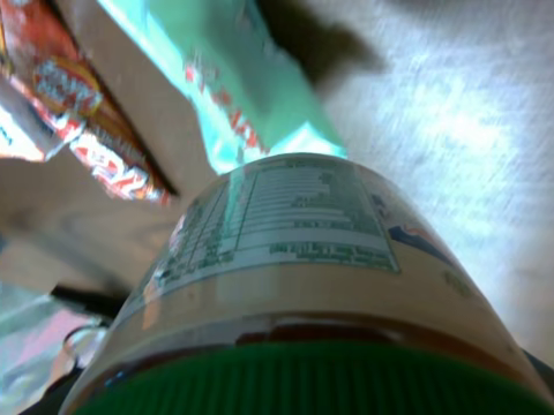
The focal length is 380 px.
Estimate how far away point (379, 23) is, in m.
0.130
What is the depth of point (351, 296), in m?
0.050
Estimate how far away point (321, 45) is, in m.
0.144
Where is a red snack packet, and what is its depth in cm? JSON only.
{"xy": [16, 32], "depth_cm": 16.6}
